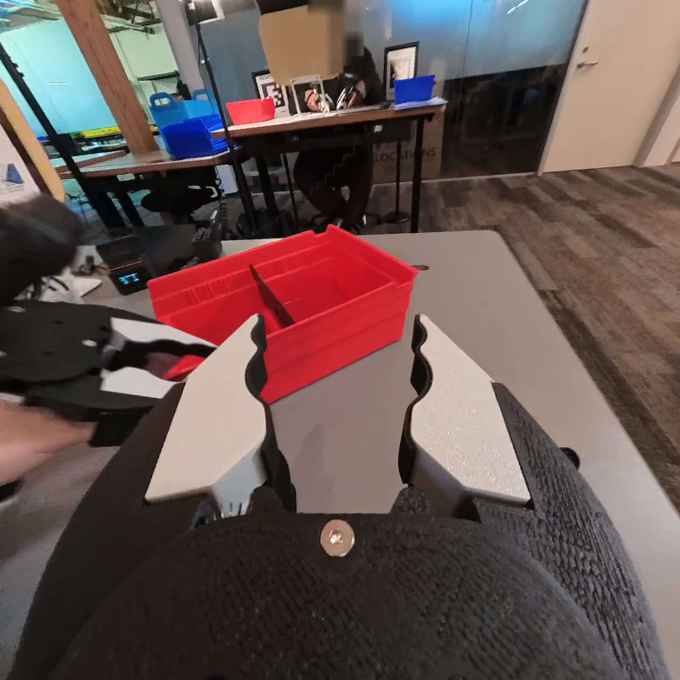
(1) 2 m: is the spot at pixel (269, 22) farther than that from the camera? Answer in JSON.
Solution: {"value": false}
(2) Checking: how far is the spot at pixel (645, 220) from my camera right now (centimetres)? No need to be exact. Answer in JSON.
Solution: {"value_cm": 213}
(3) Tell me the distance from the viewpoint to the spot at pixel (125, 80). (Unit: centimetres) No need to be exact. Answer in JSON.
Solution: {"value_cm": 225}
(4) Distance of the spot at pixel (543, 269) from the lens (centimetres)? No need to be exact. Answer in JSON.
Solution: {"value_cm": 179}
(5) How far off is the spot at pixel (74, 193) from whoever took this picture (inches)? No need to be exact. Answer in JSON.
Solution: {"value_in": 119}
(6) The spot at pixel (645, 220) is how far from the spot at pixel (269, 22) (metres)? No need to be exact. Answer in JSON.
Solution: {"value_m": 2.78}
